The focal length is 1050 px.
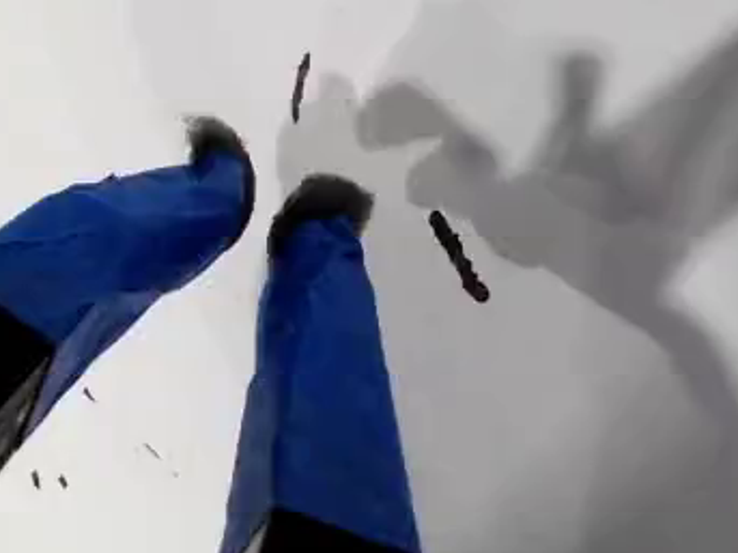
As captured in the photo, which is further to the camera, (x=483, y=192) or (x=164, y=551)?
(x=164, y=551)

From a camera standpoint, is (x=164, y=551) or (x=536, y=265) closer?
(x=536, y=265)

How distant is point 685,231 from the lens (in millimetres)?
144

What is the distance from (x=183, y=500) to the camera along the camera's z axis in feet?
0.673

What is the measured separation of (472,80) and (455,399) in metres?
0.049

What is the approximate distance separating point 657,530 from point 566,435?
0.018 meters

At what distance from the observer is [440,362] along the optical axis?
16.8 cm

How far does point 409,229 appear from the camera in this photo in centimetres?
16.6

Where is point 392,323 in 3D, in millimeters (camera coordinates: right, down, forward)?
(4, 8, 171)

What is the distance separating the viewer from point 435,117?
16.0 centimetres

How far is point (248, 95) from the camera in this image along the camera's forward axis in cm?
17.7

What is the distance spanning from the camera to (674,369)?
0.486 ft

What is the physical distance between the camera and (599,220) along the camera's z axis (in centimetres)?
15.0

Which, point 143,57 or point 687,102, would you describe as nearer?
point 687,102

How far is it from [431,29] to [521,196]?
0.092 feet

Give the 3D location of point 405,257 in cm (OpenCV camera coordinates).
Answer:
(0.6, -0.3, 16.7)

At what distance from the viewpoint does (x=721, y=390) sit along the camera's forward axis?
145 mm

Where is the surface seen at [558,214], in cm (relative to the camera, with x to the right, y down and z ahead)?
(2.7, -0.9, 15.3)

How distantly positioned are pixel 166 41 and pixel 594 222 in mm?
82

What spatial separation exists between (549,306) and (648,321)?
0.014 meters

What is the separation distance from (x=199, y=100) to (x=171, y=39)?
0.039 feet
